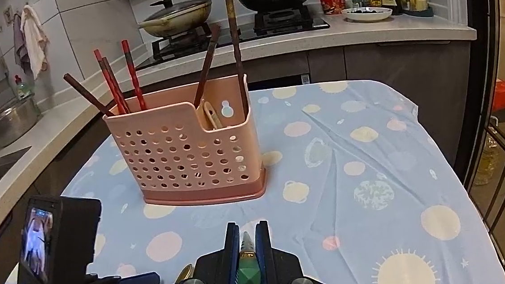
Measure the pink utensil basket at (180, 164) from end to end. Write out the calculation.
True span: about 15.9 cm
Edges: (171, 88), (197, 204)
Span in the image = sqrt((197 - 171)^2 + (204 - 88)^2) = 119 px
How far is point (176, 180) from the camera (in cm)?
35.7
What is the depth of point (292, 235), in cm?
29.6
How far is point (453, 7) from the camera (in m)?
0.705
